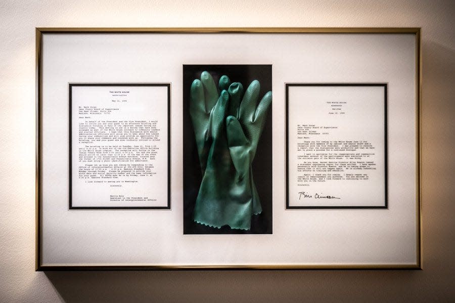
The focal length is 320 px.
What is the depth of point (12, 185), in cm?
73.6
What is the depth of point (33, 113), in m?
0.739
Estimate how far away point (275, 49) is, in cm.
71.7
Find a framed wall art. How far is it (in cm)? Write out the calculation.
Position in the image: (227, 149)
Edge pixels: (36, 149), (418, 149)
Size in the image = 418 - 36 = 382 px
Real size ~ 85.6 cm
Depth = focal length * real size / size in the image = 320 * 85.6 / 382 = 71.7 cm
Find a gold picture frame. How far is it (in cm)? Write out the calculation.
Position in the image: (175, 170)
Edge pixels: (38, 167), (417, 152)
Size in the image = sqrt((417 - 38)**2 + (167 - 152)**2) = 379 px
Real size ~ 84.4 cm
Depth = focal length * real size / size in the image = 320 * 84.4 / 379 = 71.3 cm
